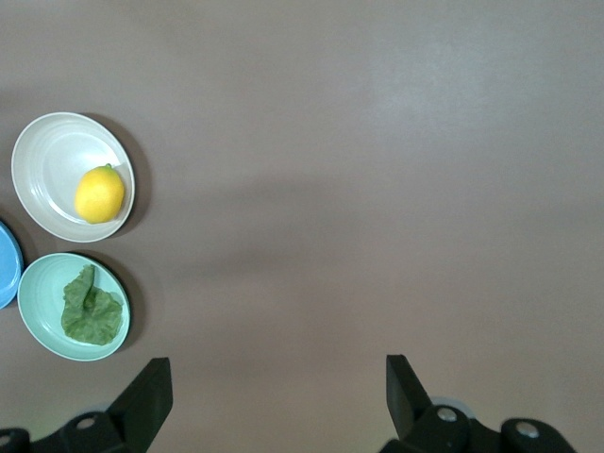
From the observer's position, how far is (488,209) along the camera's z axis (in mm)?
525

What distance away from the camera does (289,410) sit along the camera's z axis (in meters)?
0.647

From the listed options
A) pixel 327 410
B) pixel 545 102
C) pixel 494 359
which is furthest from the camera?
pixel 327 410

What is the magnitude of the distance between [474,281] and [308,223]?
0.879 feet

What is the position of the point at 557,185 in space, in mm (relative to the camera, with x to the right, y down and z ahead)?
(354, -60, 506)

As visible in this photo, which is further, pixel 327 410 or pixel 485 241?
pixel 327 410

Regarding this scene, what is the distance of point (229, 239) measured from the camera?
579 mm

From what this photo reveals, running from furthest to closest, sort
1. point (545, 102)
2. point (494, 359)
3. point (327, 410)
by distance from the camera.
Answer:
point (327, 410), point (494, 359), point (545, 102)

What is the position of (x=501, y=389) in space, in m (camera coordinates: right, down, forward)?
(0.323, 0.264, 0.593)

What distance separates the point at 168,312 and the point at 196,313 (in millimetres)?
51

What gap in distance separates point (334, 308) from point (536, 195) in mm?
339

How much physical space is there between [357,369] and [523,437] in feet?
1.816

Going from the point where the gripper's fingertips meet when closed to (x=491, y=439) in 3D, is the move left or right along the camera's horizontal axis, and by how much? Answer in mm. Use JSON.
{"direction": "right", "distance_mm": 62}

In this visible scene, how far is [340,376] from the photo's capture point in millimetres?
619

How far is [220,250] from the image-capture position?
1.920 feet

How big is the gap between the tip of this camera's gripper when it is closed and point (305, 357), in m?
0.481

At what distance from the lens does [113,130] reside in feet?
1.821

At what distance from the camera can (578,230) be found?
0.518 m

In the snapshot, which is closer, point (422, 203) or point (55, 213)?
point (422, 203)

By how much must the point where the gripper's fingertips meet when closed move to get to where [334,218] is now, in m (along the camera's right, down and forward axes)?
(0.056, -0.074, 0.388)

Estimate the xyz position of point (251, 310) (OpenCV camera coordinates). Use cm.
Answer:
(-8.7, 13.6, 60.6)

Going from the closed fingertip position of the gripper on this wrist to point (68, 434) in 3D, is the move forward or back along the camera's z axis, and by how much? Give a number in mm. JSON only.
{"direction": "back", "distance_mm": 65}

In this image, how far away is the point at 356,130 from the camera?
51.7 cm

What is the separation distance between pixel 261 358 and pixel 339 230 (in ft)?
0.861

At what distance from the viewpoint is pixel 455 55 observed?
47.9 centimetres

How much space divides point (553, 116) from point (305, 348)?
50.1 centimetres

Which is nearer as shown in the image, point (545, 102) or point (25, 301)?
point (545, 102)
